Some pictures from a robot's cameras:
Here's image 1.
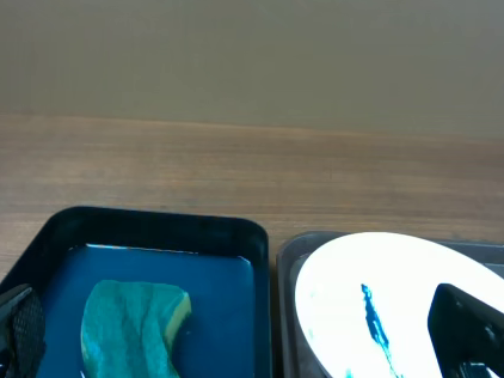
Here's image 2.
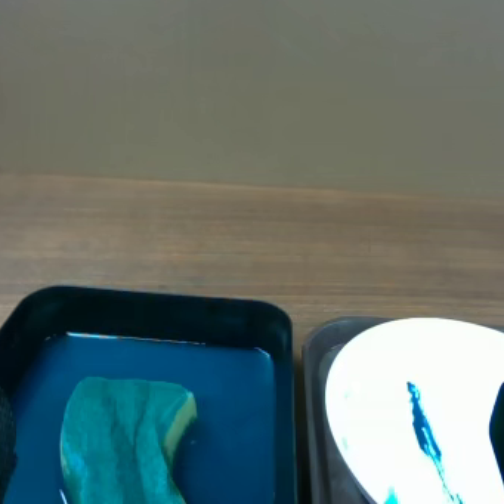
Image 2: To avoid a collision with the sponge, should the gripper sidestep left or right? right
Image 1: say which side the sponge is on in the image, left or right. left
